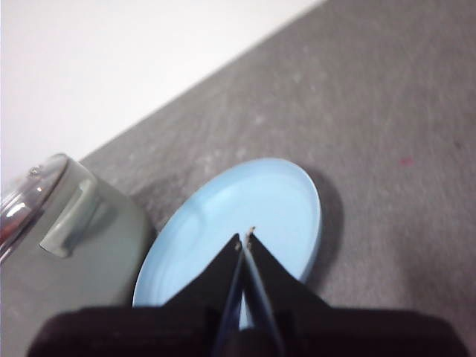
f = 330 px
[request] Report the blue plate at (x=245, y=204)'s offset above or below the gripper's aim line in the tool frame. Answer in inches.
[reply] 3.2 inches down.
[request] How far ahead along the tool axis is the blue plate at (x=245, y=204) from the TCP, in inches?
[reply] About 7.9 inches.
